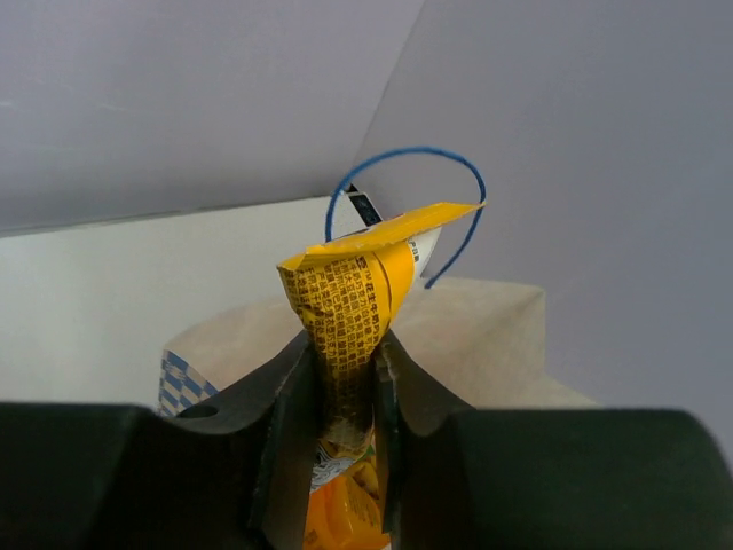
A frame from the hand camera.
> What distance is the yellow candy pack at 347,287 from the camera at?
A) 0.110 metres B) 0.200 metres
A
